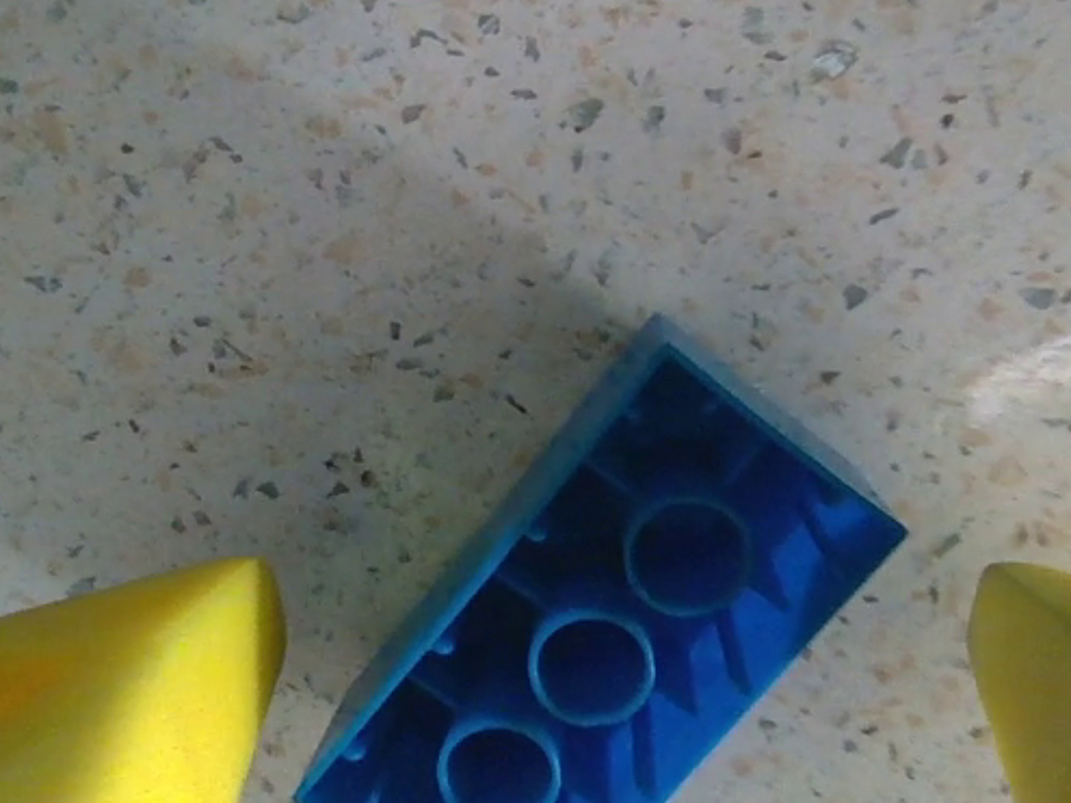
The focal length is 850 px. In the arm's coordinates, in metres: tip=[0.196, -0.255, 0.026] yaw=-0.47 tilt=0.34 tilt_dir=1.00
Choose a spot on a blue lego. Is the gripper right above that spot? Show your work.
Blue lego: pixel (615, 611)
Where the gripper would land: (623, 604)
Error right in the picture: about -0.001 m
Error up in the picture: about 0.002 m
Picture right, in the arm's axes = (cos(yaw), sin(yaw)) = (cos(-0.47), sin(-0.47)) = (0.892, -0.453)
Picture up, in the arm's axes = (-sin(yaw), cos(yaw)) = (0.453, 0.892)
Move = error right * picture right + error up * picture up = -0.001 * (0.892, -0.453) + 0.002 * (0.453, 0.892) = (0.000, 0.002) m
Goal = tip + move = (0.196, -0.255) + (0.000, 0.002) = (0.196, -0.253) m
Distance to move = sqrt(0.000^2 + 0.002^2) = 0.002 m
Lined up (within 0.02 m)? 0.002 < 0.02, so yes
